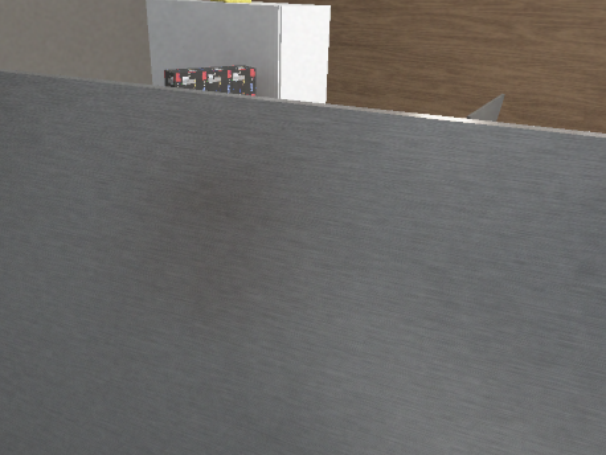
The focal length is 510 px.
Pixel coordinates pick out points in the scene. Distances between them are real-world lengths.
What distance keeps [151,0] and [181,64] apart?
17.7 cm

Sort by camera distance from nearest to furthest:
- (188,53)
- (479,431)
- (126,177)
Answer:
(479,431) < (126,177) < (188,53)

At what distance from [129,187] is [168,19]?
0.663 metres

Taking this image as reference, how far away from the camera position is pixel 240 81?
3.567 ft

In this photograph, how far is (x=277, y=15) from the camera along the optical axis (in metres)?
1.083

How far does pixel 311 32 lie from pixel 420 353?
797 millimetres

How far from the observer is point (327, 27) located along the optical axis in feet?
4.042

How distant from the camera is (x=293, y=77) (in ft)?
3.848

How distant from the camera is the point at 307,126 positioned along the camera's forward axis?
0.651m

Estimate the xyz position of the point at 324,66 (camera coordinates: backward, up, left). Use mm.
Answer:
(-1270, 404, -55)

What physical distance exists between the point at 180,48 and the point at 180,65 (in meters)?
0.043

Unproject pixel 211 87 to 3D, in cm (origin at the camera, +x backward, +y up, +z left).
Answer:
(-105.4, 29.1, 19.2)

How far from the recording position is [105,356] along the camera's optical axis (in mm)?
980

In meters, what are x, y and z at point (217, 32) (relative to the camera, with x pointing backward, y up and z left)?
(-1.192, 0.462, 0.202)

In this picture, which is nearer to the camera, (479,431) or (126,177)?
(479,431)

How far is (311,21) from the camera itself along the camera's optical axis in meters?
1.173

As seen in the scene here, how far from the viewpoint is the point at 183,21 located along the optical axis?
1.243 meters

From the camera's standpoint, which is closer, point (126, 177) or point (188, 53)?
point (126, 177)

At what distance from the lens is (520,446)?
0.726 meters

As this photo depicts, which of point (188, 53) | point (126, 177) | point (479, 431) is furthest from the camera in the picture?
point (188, 53)

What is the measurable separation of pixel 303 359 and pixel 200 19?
849 mm

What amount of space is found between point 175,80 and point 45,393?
0.714m
